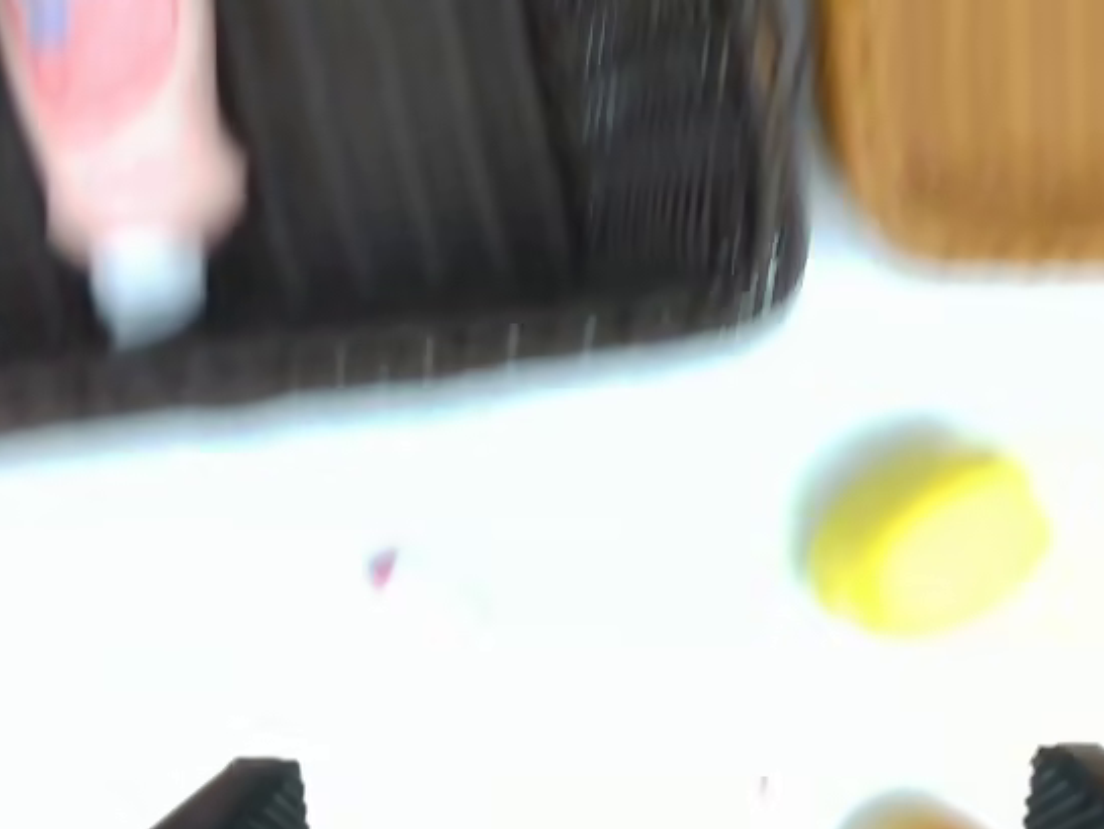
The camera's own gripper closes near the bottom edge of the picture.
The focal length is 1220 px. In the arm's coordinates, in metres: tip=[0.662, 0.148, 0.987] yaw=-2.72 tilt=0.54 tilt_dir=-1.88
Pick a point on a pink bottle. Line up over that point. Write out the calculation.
Pink bottle: at (126, 140)
Spot straight below the gripper: (311, 583)
Error right in the image ≈ -0.049 m
Error up in the image ≈ 0.123 m
Image right, in the arm's axes = (cos(yaw), sin(yaw)) = (cos(-2.72), sin(-2.72)) = (-0.912, -0.409)
Image up, in the arm's axes = (-sin(yaw), cos(yaw)) = (0.409, -0.912)
Move = error right × image right + error up × image up = -0.049 × (-0.912, -0.409) + 0.123 × (0.409, -0.912) = (0.095, -0.092) m
New position = tip + move = (0.662, 0.148) + (0.095, -0.092) = (0.757, 0.056) m
Distance to move = √(0.095² + (-0.092)²) = 0.132 m
Lined up before the move (within 0.02 m)? 0.132 ≥ 0.02, so no
